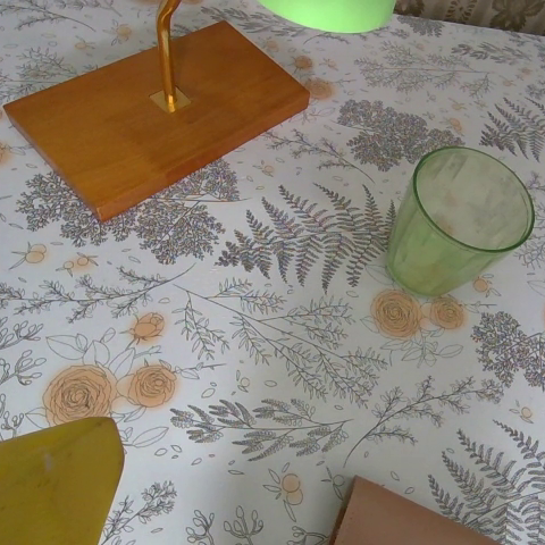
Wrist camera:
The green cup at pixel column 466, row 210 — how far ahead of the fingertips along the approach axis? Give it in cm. 24.9 centimeters
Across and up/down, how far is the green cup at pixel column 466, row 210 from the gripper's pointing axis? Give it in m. right by 0.098 meters; down by 0.030 meters
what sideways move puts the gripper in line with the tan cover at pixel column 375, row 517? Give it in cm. right by 2.2 centimeters
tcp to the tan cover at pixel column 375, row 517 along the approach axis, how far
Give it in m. 0.093 meters
